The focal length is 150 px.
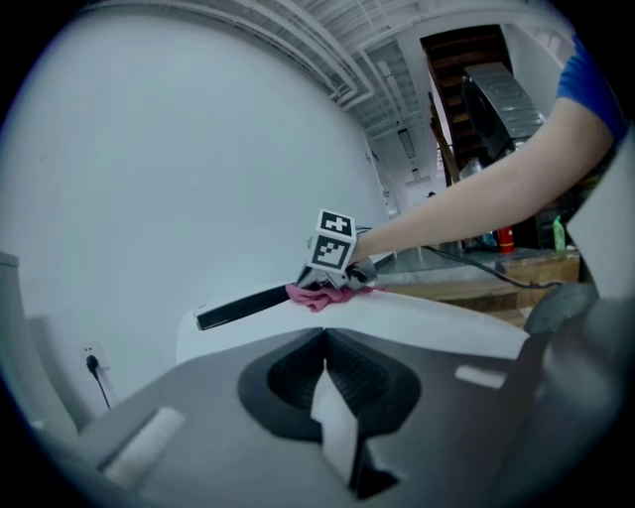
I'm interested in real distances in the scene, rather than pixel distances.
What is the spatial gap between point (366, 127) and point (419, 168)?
2549 millimetres

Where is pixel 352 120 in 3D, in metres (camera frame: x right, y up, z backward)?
(0.487, 2.059, -1.865)

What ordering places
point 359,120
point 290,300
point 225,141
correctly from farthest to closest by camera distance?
point 359,120
point 225,141
point 290,300

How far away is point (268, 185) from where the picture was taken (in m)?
0.635

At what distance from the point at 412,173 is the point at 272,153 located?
16.380 feet

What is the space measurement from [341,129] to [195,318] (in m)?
2.020

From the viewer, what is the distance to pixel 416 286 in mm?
1033

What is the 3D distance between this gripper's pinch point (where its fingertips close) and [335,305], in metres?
0.177

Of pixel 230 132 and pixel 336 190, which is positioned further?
pixel 336 190

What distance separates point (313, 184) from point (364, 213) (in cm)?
71.2

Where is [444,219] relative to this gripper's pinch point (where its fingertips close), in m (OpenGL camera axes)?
(0.150, 0.095, -0.050)

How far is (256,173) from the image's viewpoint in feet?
1.940

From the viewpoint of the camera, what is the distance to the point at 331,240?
220 mm

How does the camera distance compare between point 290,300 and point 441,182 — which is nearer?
point 290,300

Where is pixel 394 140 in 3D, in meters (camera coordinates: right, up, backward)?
(1.593, 2.447, -2.632)

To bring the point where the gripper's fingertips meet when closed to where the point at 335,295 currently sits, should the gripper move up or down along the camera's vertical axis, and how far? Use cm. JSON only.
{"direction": "down", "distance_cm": 3.3}

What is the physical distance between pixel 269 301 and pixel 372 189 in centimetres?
186.9

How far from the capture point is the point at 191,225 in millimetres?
389

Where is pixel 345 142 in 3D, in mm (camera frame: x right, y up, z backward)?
(268, 1215, -1427)

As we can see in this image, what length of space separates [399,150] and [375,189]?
89.59 inches

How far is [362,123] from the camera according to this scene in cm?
223.3

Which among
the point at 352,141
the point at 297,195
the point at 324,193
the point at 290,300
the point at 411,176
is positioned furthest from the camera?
the point at 411,176

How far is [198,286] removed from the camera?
38.5 centimetres

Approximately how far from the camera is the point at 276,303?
0.320 m

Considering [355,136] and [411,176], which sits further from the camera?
[411,176]

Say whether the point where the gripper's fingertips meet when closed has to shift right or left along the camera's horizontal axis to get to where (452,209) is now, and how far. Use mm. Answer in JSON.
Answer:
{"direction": "right", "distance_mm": 157}

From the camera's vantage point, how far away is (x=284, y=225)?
0.673 m
